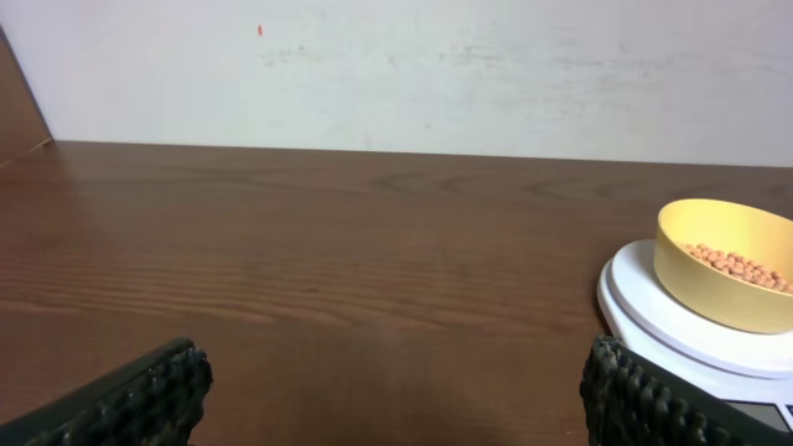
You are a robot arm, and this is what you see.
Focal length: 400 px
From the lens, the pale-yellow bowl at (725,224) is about 32.7 centimeters away.
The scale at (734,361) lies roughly 27.6 centimeters from the fingertips.
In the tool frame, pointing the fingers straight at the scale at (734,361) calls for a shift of 21.7 centimeters to the right and 12.0 centimeters down.
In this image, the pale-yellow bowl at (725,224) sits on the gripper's right.
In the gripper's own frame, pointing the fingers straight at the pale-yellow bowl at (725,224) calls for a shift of 26.8 centimeters to the right and 7.2 centimeters down.
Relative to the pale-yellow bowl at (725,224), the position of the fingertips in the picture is lower.
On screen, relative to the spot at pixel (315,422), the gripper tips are higher.
